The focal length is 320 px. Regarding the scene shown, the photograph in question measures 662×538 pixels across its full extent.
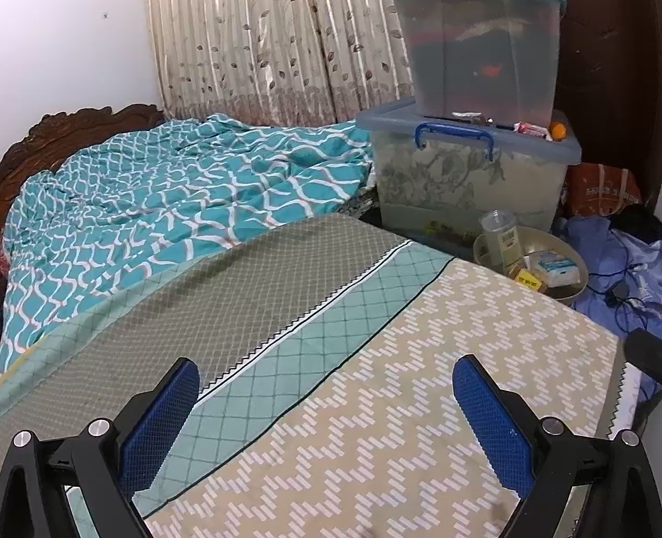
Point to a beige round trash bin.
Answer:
[572,258]

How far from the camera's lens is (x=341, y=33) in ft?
3.474

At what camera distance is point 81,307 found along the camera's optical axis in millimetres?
440

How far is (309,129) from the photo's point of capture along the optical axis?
1.022 metres

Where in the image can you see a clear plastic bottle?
(501,233)

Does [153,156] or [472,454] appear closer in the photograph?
[472,454]

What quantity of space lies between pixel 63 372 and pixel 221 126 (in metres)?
1.349

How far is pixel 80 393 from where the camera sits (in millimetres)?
313

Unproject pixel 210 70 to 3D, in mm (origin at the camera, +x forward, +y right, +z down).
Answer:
(1524, -709, -1182)

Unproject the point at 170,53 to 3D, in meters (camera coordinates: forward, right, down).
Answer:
(1.617, -1.099, -1.498)

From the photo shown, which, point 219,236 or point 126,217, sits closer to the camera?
point 219,236

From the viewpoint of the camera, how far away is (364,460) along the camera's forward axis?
23.4 centimetres

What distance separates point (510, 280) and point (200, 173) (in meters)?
1.022

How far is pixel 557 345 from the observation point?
29.2cm

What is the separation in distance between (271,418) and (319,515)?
10.9cm

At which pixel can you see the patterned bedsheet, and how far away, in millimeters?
[362, 419], 267 millimeters

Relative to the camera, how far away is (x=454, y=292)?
15.49 inches

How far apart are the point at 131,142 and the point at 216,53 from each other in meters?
0.746

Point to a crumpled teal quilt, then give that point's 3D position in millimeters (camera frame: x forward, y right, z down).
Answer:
(171, 195), at (895, -502, -232)

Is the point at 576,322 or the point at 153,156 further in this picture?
the point at 153,156

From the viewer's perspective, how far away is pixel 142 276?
50.4 cm
